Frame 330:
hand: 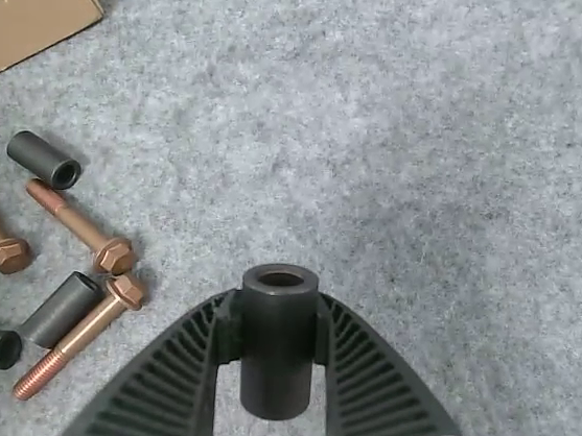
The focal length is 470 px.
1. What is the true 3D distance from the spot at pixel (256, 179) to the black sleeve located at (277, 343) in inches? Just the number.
5.5
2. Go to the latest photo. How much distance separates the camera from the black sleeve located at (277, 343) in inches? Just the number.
4.7
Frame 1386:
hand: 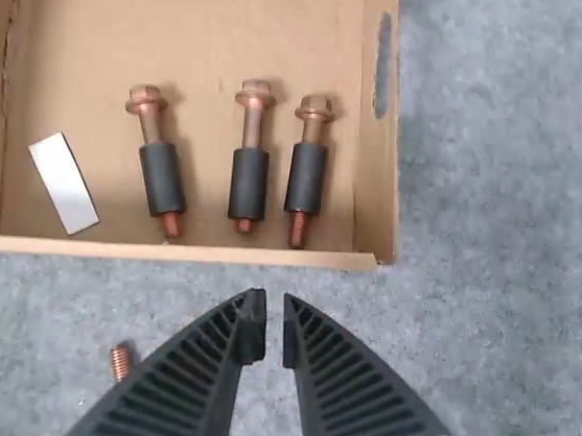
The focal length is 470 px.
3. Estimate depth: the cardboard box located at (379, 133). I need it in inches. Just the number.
8.2
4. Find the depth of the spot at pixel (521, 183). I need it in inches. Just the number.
9.7
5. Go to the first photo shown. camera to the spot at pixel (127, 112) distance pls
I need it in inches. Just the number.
10.7
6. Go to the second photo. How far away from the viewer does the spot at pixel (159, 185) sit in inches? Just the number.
8.9
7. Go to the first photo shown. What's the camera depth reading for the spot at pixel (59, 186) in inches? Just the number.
10.0
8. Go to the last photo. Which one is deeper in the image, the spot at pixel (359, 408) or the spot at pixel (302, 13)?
spot at pixel (302, 13)
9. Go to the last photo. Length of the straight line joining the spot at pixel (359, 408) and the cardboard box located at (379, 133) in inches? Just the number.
5.8
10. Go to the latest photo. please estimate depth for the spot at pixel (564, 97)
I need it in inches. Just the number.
10.0
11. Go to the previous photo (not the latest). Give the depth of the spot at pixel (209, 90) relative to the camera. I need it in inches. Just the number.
10.6
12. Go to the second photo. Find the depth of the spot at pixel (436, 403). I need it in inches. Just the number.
9.2
